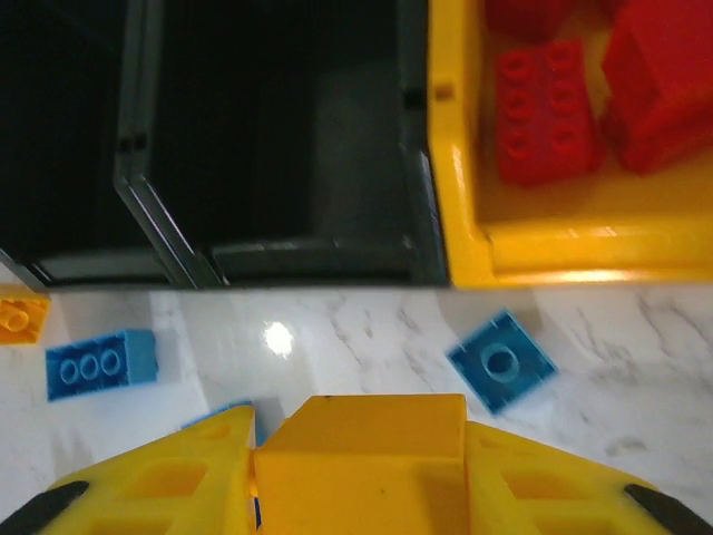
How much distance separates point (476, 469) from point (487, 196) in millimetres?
148

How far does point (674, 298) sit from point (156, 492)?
0.19 m

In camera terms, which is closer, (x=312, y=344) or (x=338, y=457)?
(x=338, y=457)

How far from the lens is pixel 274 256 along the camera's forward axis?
19.0cm

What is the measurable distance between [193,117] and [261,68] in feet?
0.24

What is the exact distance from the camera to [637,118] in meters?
0.15

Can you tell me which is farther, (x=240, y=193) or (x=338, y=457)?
(x=240, y=193)

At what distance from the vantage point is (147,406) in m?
0.26

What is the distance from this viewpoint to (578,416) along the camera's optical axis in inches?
7.12

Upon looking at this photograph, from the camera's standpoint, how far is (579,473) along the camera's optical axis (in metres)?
0.07

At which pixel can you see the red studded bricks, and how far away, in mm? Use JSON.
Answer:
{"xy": [546, 106], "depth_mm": 161}

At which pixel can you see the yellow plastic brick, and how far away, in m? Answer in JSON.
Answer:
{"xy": [357, 474], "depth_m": 0.074}

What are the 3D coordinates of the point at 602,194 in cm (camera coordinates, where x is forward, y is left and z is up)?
(18.5, -10.4, 3.2)

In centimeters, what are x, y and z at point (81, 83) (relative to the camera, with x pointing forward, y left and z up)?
(27.4, 17.3, 11.9)

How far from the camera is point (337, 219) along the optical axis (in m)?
0.23

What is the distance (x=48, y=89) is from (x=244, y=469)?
28.1 cm

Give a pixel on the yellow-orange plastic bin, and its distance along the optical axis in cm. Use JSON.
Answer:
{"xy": [458, 200], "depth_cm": 14.5}

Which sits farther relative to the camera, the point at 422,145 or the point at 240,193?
the point at 240,193

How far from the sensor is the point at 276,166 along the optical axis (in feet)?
0.79

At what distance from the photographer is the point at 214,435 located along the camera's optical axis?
0.261ft
